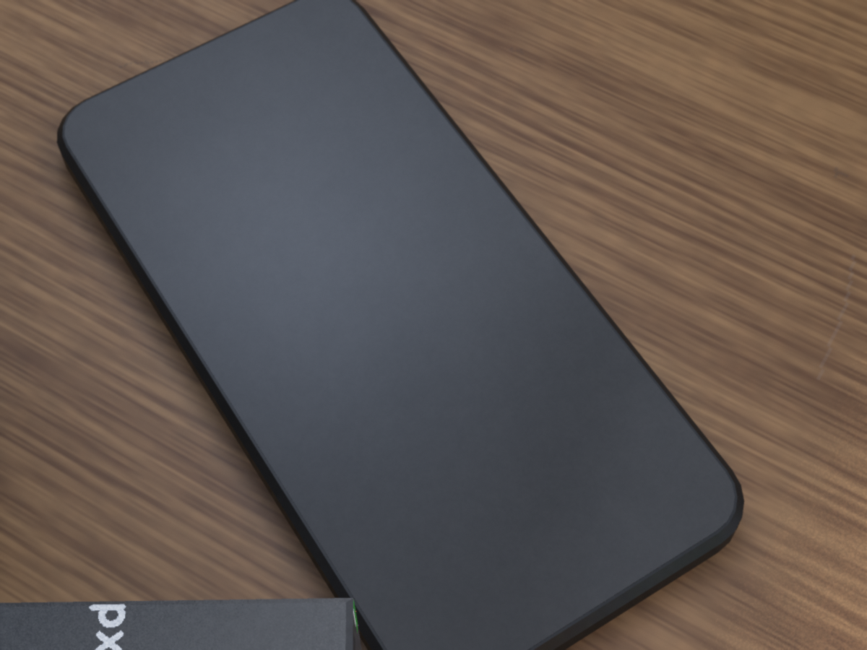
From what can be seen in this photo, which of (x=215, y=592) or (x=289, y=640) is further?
(x=215, y=592)

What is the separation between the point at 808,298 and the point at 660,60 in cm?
6.6

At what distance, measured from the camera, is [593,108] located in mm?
327

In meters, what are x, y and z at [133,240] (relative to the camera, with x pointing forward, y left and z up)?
(0.301, 0.060, 0.017)

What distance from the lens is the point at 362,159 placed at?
31.1 centimetres

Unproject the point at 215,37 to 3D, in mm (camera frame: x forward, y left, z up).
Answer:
(328, 47, 63)

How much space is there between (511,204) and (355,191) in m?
0.032

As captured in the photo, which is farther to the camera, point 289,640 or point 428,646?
point 428,646

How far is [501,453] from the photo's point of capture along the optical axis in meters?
0.278

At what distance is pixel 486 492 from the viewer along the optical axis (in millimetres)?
274

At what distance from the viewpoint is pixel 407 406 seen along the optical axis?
11.12 inches

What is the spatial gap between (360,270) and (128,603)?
130 millimetres

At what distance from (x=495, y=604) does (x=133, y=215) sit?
0.357ft

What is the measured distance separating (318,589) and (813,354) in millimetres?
107

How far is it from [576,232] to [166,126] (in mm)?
88

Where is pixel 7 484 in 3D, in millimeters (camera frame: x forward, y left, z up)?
(284, 80, -30)

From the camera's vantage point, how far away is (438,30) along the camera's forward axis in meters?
0.338

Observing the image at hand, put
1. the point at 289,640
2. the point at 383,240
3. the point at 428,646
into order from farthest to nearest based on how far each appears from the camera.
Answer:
the point at 383,240 → the point at 428,646 → the point at 289,640

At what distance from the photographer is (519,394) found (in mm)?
284

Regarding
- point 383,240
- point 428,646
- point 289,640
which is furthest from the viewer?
point 383,240

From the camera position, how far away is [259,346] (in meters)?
0.289

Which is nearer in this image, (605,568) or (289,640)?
(289,640)

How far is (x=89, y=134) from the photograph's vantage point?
314 millimetres
